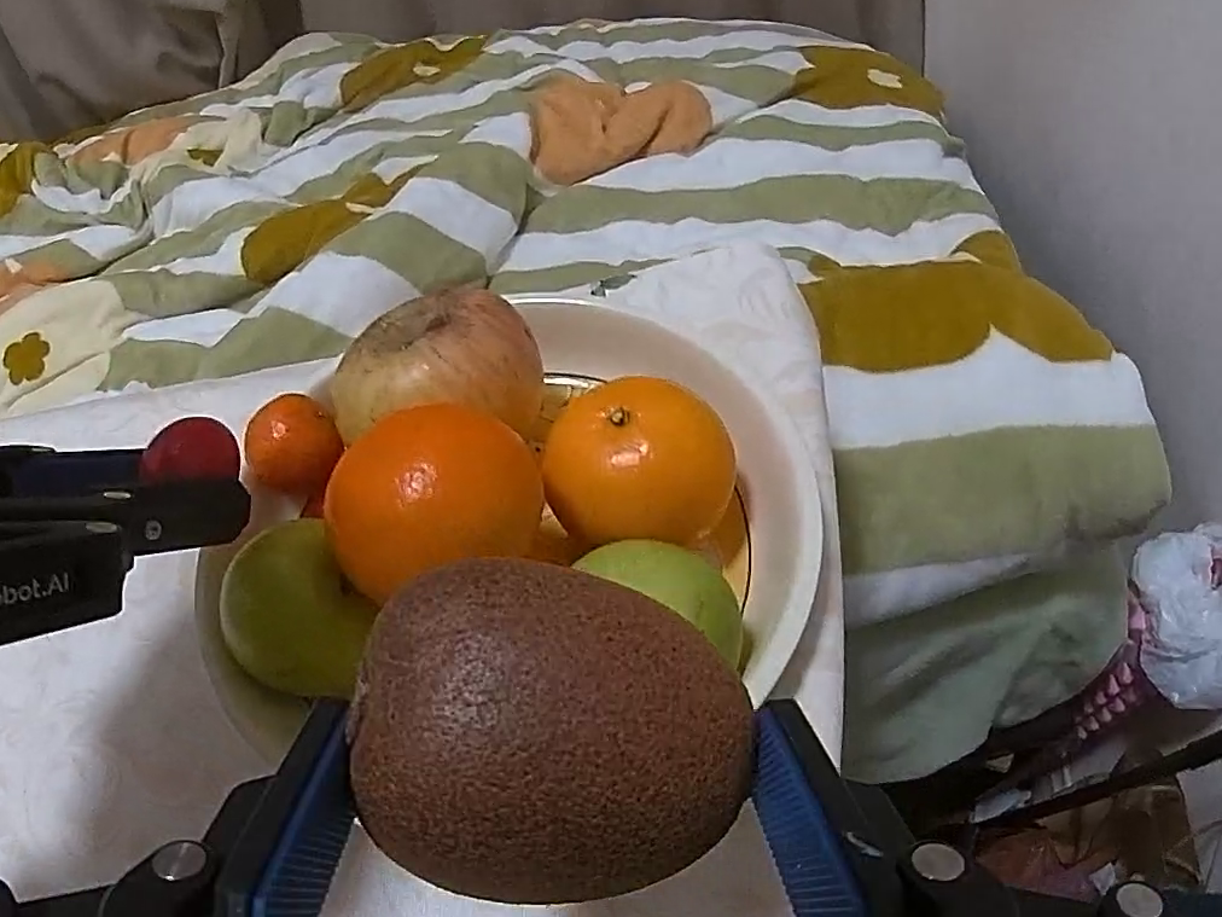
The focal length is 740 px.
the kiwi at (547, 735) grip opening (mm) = 58
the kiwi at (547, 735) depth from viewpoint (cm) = 9.3
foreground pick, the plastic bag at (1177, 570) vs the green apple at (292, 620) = green apple
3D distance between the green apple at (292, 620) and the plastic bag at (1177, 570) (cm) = 65.2
